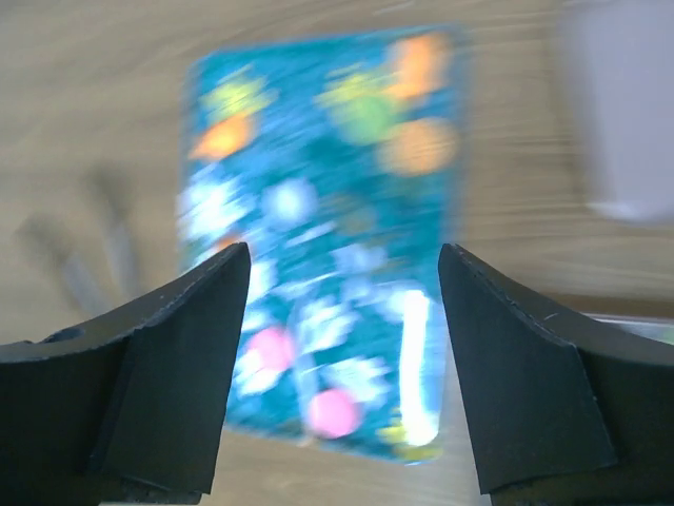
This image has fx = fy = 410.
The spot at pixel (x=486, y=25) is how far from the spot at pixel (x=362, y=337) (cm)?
29.4 centimeters.

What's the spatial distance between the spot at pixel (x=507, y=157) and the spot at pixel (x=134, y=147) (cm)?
39.8 centimeters.

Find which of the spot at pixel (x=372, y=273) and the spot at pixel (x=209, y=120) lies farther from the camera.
The spot at pixel (x=209, y=120).

